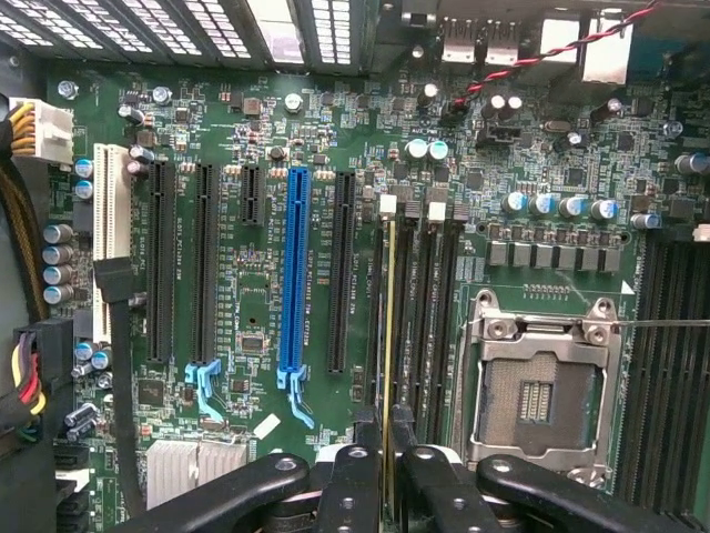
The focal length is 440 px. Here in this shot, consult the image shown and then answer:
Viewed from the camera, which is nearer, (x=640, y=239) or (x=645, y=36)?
(x=645, y=36)

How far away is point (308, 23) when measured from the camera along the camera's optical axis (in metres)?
0.15

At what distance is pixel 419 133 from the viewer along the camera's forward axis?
19.6 centimetres

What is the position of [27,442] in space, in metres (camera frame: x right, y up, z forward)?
(-0.137, -0.072, 0.182)

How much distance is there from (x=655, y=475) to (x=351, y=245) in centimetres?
18.6

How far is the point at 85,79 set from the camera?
19.3cm

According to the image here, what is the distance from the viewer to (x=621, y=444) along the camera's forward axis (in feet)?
0.69

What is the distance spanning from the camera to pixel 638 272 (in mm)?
202

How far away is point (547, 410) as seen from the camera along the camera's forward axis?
207mm

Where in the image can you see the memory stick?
[387, 322]

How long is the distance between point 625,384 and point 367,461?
6.41 inches

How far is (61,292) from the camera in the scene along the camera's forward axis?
0.20m

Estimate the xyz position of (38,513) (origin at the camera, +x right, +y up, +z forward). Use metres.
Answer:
(-0.130, -0.099, 0.178)

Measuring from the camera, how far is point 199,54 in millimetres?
179

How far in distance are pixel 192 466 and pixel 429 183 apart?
0.17 metres

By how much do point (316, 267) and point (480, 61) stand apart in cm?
11.4

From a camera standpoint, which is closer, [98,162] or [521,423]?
[98,162]
